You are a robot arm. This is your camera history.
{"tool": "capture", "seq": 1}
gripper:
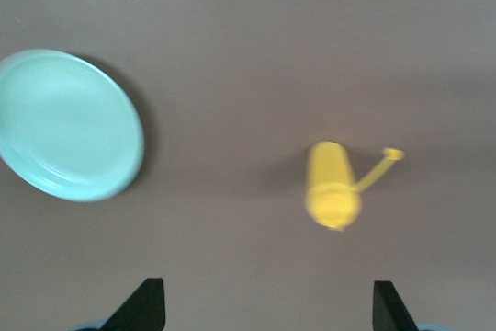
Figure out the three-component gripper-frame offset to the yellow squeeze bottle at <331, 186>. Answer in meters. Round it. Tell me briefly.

Approximately 0.05 metres to the right, 0.01 metres up and 0.19 metres forward.

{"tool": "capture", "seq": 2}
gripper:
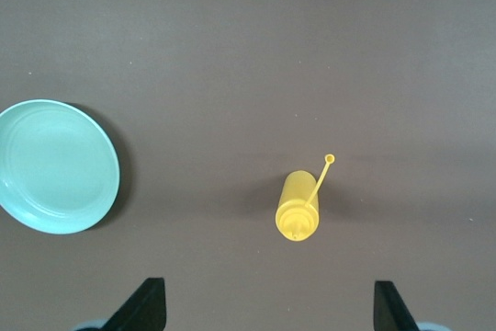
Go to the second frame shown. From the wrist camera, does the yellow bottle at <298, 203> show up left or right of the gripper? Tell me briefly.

From what I can see, right.

